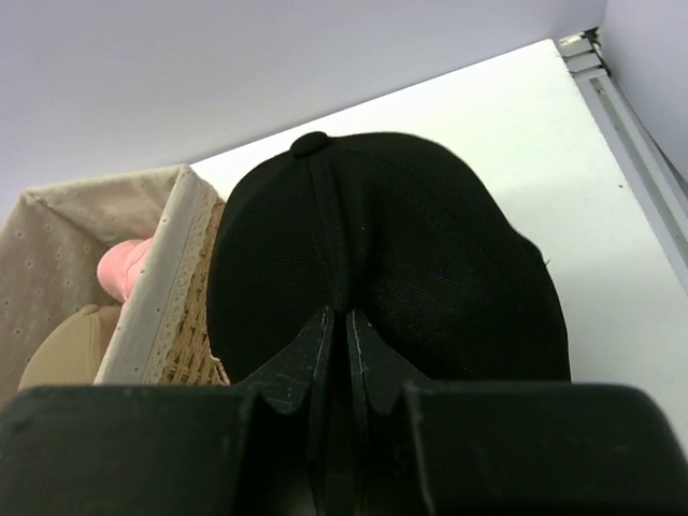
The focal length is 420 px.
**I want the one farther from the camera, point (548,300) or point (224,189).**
point (224,189)

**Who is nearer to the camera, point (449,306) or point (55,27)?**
point (449,306)

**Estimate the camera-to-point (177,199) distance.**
36.1 cm

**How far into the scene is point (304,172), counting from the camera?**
16.1 cm

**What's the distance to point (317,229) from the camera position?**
15.1 cm

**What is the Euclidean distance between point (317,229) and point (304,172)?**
2.5 cm

